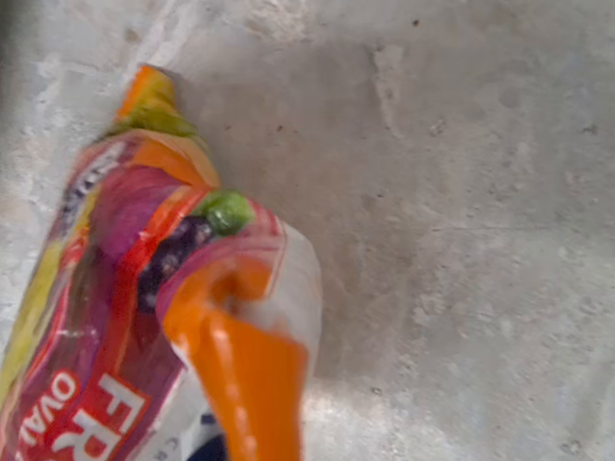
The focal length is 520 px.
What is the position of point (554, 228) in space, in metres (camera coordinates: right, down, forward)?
(0.067, -0.001, 0.152)

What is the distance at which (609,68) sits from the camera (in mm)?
140

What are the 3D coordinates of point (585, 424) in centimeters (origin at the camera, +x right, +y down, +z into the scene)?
(7.9, 5.1, 16.5)

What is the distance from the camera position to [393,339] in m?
0.167

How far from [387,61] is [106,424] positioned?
0.110 metres

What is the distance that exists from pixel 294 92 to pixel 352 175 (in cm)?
2.9

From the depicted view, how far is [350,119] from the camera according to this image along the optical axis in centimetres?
15.2

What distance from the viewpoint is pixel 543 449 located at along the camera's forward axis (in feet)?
0.552

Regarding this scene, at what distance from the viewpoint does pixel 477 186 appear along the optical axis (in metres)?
0.152

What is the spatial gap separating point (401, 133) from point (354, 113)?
1.4 centimetres

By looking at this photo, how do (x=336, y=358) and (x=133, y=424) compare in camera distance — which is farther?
(x=336, y=358)

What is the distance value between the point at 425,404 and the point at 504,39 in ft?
0.337

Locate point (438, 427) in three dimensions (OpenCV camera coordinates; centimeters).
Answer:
(3.9, 5.5, 17.2)

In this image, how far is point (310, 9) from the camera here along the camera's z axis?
0.480ft

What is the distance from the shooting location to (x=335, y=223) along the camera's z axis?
0.161 metres

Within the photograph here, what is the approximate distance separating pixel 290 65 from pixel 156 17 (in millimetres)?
45

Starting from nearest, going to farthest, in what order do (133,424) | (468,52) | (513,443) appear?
(133,424), (468,52), (513,443)

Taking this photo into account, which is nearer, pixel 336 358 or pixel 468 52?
pixel 468 52

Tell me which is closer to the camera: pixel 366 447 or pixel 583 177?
pixel 583 177

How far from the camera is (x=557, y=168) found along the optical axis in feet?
0.486

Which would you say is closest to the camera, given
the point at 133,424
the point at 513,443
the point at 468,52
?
the point at 133,424

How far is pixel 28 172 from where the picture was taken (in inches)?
6.78
